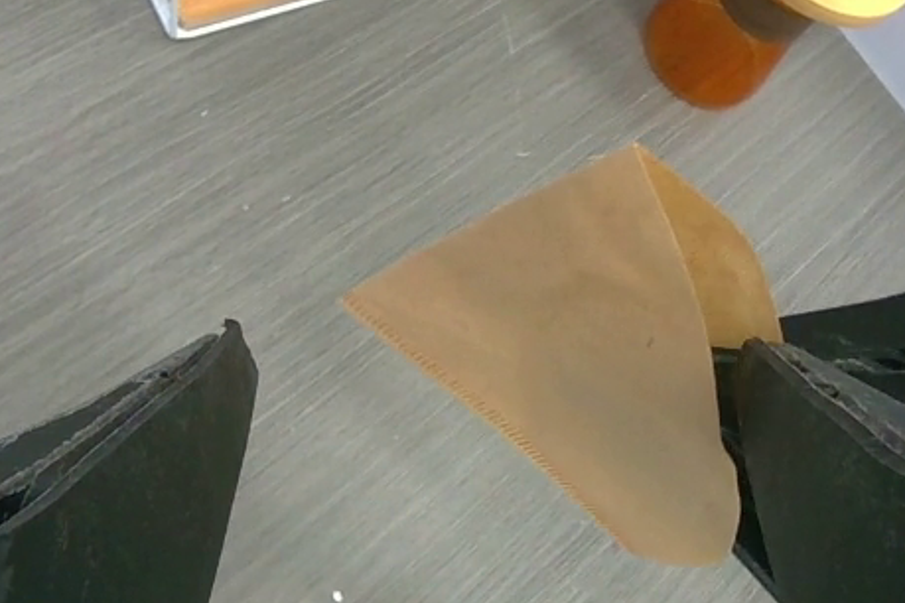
Along the approach direction, how far is the brown coffee filter at pixel (560, 312) past the fingertips? 1.5 cm.
Please say whether the brown coffee filter at pixel (560, 312) lies to the right of the robot's hand. Return a boolean. True
